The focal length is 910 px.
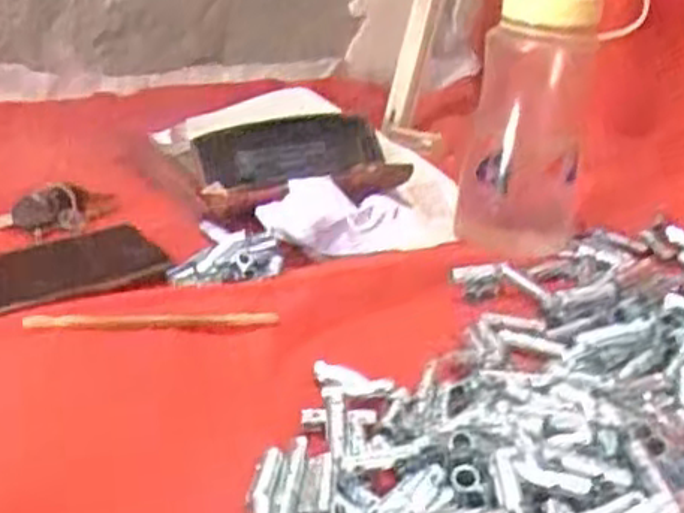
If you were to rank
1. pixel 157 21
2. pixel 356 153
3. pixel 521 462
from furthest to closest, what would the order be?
pixel 157 21 > pixel 356 153 > pixel 521 462

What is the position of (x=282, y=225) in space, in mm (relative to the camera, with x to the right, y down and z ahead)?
(-42, -22, 631)

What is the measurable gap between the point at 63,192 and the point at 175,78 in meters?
0.20

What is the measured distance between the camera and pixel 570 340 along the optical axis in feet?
1.85

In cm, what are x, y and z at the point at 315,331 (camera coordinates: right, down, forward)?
(-1.6, 4.5, 54.8)

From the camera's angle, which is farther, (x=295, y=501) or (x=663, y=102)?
(x=663, y=102)

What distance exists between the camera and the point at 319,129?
2.572 feet

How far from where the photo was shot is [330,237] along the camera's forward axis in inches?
25.09

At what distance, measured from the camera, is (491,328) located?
575 millimetres

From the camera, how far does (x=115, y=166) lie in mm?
795

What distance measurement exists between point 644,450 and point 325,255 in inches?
11.51

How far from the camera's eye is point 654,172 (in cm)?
79.0

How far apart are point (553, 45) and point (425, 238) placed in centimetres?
16.2

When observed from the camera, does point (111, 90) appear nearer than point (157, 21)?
Yes

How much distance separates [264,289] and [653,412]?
0.23 m

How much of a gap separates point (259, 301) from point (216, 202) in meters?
0.17

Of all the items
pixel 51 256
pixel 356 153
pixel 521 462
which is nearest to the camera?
pixel 521 462

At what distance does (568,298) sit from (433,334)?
0.293ft

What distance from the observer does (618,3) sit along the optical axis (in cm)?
65.7

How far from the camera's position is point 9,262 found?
59.7cm

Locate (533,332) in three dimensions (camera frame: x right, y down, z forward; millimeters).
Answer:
(118, 47, 575)

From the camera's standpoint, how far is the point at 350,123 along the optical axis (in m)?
0.78

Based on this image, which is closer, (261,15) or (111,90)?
(111,90)
